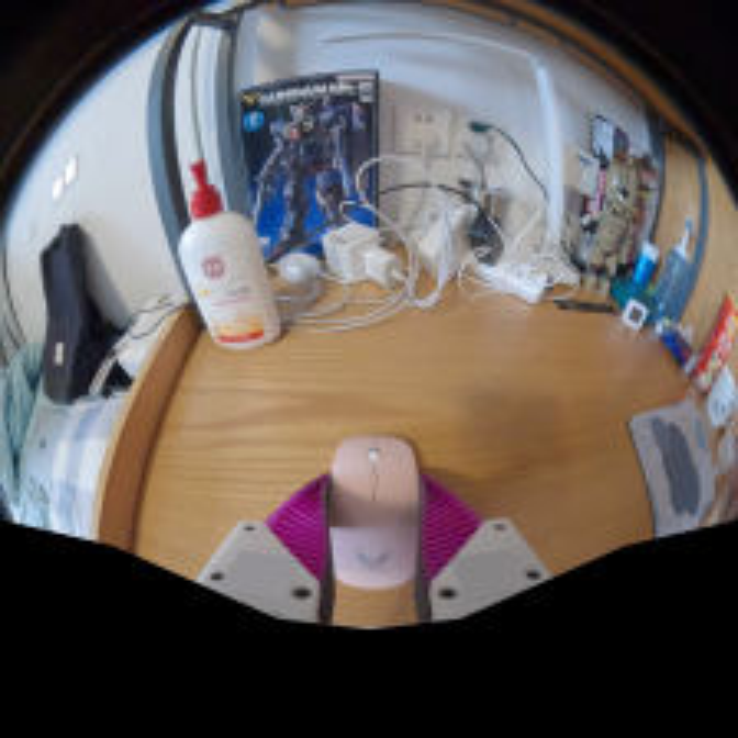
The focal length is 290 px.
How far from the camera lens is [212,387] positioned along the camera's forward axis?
0.891 feet

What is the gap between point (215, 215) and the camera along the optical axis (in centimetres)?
19.4

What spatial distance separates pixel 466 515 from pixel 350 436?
0.137 metres

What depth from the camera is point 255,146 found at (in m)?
0.278

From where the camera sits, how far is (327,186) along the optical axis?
0.341 m

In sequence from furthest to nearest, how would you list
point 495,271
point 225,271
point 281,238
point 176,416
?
1. point 281,238
2. point 495,271
3. point 176,416
4. point 225,271

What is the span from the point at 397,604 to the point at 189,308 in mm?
379

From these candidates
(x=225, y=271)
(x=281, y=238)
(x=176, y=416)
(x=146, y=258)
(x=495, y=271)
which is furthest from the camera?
(x=146, y=258)

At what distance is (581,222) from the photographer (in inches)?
14.37

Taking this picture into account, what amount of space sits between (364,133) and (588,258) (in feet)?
1.405

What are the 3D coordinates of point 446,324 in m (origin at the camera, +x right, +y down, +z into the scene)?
(0.089, -0.051, 0.325)

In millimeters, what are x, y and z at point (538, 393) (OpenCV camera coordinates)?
(170, 26, 255)

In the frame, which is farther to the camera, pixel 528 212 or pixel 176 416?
pixel 528 212

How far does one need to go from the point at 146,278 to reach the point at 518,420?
29.88 inches

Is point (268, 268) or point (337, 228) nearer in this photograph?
point (337, 228)

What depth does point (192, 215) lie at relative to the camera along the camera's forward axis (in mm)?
187

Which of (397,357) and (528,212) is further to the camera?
(528,212)

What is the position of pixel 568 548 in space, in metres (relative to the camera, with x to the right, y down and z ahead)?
(0.158, 0.144, 0.149)

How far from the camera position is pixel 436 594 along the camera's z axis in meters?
0.061

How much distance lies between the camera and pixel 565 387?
258 millimetres

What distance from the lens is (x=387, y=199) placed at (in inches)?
16.78

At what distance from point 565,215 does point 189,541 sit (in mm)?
713

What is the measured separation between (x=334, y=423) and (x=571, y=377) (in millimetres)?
261
